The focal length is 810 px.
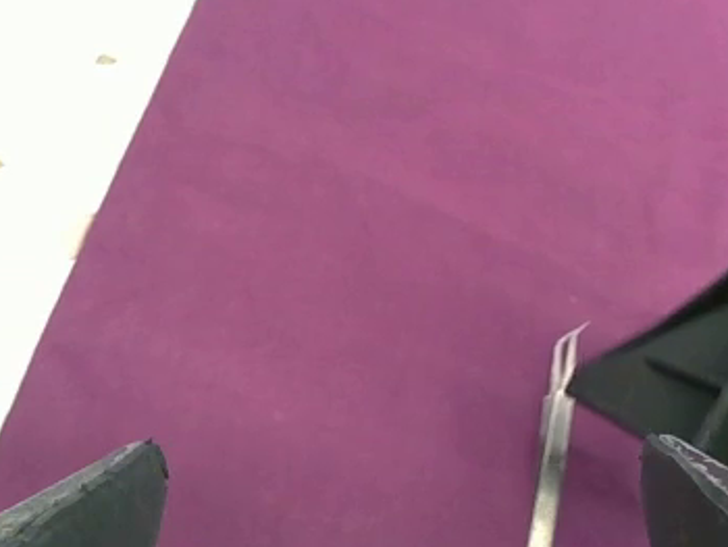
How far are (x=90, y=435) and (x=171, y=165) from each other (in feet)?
0.343

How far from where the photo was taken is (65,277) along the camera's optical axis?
268 mm

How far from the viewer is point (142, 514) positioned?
0.460ft

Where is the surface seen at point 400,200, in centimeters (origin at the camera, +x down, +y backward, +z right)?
(-3.0, -34.0, 1.6)

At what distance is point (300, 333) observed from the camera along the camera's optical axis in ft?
0.954

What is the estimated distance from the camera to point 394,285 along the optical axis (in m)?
0.317

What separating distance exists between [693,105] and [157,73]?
1.022 feet

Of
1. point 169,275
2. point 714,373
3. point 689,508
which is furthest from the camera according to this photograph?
point 169,275

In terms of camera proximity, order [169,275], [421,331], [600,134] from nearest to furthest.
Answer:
1. [169,275]
2. [421,331]
3. [600,134]

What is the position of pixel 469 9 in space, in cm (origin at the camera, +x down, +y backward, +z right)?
(-13.5, -42.1, 5.5)

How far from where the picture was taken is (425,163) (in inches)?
14.02

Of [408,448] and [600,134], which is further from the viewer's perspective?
[600,134]

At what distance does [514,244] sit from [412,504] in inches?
5.19

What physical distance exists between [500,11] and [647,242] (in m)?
0.146

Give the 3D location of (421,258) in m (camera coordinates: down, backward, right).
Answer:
(-0.006, -0.329, 0.024)

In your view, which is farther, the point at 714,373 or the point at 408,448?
the point at 408,448

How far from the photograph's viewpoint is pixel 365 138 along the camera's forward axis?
34.9 centimetres

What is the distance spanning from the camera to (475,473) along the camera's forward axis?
291mm

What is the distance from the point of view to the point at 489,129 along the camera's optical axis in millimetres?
383

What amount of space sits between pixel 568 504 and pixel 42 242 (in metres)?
0.208

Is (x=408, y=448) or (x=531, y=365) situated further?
(x=531, y=365)

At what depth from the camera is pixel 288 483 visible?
262 millimetres

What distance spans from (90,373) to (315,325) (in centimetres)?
7.8
